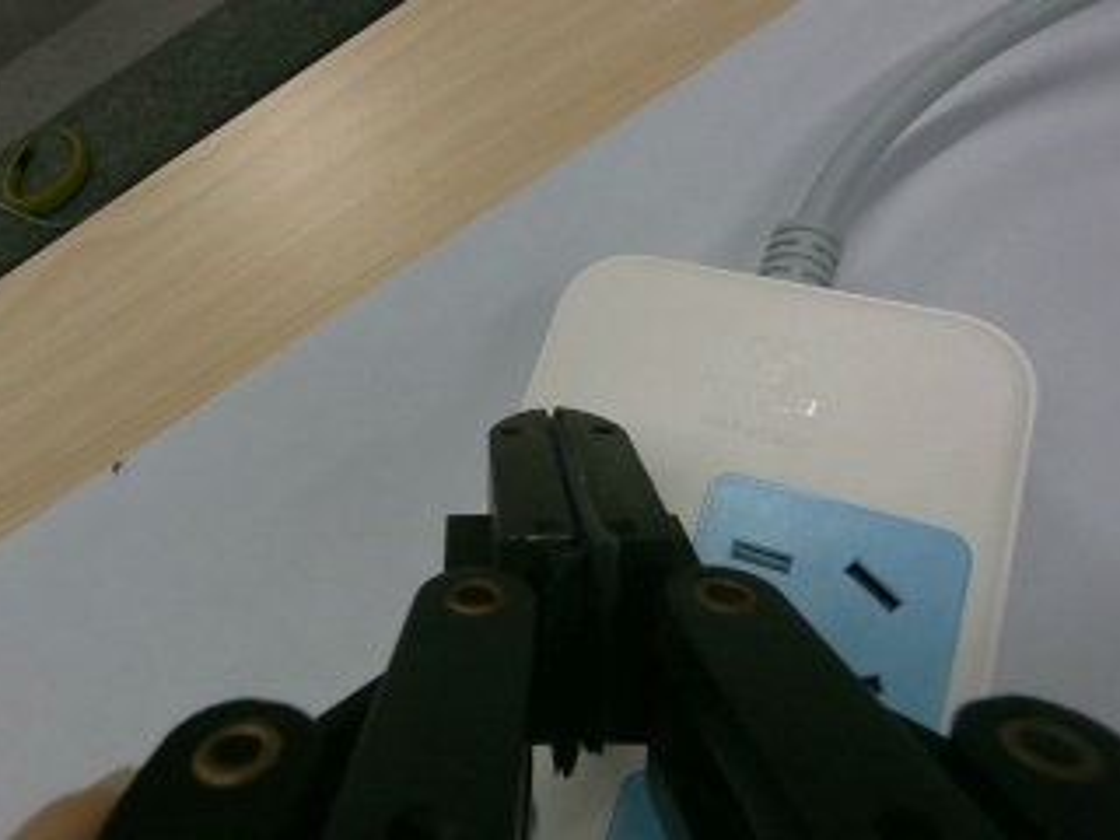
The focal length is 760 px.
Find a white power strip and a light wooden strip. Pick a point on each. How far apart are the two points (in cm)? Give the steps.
White power strip: pixel (852, 397), depth ≈ 11.0 cm
Light wooden strip: pixel (477, 85), depth ≈ 21.8 cm
Offset in the image plane ≈ 10.9 cm
Depth offset = 21.8 − 11.0 = 10.8 cm
Straight-line distance = √(offset in the image plane² + depth offset²) = √(10.9² + 10.8²) = 15.3 cm
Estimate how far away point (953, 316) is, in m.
0.111
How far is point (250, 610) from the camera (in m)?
0.154
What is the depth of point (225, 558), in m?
0.159
